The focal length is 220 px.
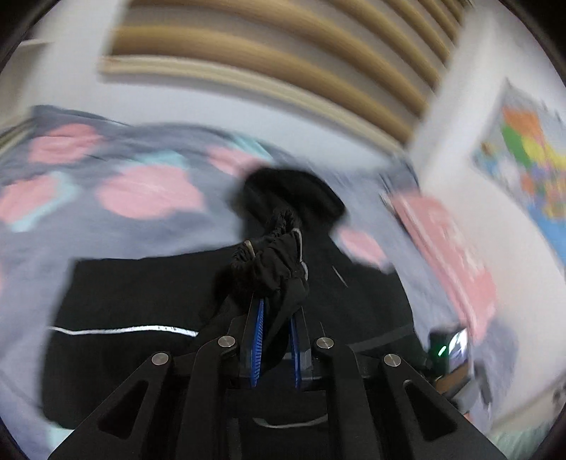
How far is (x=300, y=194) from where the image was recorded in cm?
48.3

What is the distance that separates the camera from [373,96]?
0.643 meters

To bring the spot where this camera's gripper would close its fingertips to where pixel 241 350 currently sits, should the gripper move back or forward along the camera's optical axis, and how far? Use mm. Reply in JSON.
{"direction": "back", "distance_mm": 58}

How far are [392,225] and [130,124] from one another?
3.214ft

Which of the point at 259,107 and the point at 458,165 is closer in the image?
the point at 259,107

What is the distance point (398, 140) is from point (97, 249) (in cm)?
109.3

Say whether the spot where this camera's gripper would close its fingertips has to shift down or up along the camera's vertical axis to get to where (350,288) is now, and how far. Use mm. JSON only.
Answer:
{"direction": "down", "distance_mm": 53}

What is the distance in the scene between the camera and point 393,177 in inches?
37.33

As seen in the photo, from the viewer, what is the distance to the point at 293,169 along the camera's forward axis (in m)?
0.456

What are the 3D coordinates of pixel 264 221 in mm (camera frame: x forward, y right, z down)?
(394, -28, -34)

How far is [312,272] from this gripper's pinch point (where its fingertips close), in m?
0.247

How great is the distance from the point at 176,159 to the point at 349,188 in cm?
60.4

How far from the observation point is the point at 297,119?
693 millimetres

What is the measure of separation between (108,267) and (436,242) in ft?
3.084

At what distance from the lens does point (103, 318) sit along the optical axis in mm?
185

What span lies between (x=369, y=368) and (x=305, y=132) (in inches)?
31.82

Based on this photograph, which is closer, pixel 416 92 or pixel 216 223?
pixel 216 223

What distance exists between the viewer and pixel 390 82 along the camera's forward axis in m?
0.600

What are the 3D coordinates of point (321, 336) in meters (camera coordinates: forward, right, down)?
(0.083, 0.017, 0.040)

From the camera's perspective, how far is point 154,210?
34.3 cm

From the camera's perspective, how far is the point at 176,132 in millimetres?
559

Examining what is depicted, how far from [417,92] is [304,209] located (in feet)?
2.585

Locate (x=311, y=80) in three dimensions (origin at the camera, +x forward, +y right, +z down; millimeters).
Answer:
(570, 104, -520)

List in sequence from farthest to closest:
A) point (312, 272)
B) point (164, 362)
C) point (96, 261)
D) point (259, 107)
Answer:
point (259, 107)
point (312, 272)
point (96, 261)
point (164, 362)

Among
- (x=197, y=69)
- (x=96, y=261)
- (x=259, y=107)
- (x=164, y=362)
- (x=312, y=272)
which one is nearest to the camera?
(x=164, y=362)

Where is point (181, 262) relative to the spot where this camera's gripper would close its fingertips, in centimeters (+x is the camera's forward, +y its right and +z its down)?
(15.5, -13.8, -0.3)

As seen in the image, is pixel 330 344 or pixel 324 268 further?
pixel 324 268
